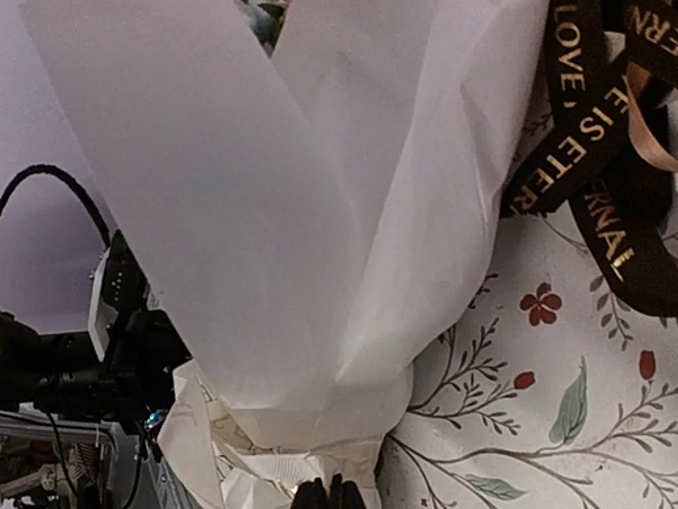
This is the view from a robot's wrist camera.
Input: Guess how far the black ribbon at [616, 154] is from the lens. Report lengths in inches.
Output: 5 inches
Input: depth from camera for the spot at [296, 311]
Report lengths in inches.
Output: 6 inches
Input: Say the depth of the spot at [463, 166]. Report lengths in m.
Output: 0.14 metres
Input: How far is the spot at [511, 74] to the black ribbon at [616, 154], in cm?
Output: 5 centimetres
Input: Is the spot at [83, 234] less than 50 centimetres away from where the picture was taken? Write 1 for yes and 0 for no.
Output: 0
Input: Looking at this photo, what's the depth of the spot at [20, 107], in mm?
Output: 511 millimetres
